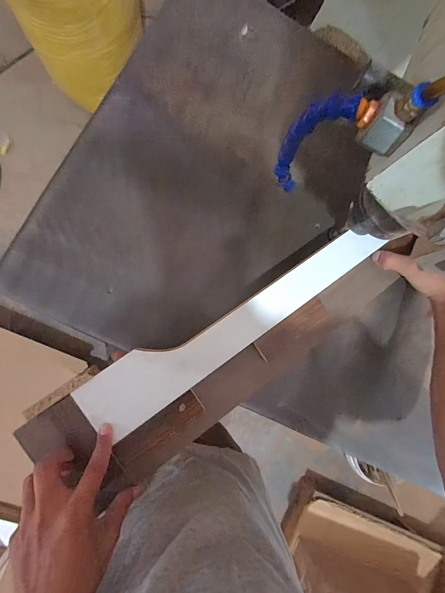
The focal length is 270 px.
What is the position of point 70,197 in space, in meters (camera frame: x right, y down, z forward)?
(-0.202, -0.131, 0.360)

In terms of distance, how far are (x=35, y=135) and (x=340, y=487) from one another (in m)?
2.193

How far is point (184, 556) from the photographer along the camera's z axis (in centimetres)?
26.2

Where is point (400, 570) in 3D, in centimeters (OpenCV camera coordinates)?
(76.7, 118.1, 116.9)

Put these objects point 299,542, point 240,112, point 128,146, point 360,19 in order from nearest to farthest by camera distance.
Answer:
point 128,146 < point 240,112 < point 360,19 < point 299,542

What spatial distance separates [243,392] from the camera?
36.3 cm

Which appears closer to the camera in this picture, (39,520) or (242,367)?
(39,520)

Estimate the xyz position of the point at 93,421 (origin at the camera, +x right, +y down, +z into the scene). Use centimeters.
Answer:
(-15.0, 14.6, 31.6)

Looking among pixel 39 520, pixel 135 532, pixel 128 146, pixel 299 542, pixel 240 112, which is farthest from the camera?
pixel 299 542

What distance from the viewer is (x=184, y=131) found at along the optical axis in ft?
1.279

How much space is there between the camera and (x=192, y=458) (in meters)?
0.465

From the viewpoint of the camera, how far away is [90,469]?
28.3 centimetres

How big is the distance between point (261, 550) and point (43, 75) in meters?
1.781

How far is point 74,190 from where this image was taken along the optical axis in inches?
14.21

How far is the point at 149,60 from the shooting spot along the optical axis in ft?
1.287

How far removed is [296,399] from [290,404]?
0.037 ft

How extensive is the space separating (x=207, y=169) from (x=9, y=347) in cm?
168.4

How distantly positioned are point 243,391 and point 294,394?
3.00 inches

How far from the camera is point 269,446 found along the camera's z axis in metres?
1.390

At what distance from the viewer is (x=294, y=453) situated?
1.426 m

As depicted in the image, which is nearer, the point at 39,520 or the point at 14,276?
the point at 39,520

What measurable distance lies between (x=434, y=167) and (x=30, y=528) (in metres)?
0.430
